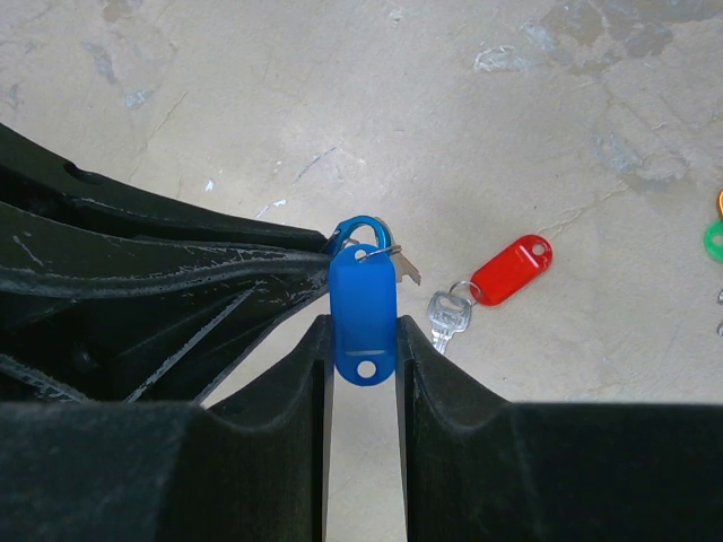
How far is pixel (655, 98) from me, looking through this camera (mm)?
216 mm.
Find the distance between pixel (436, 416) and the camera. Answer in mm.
67 mm.
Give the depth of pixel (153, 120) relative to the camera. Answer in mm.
306 mm.
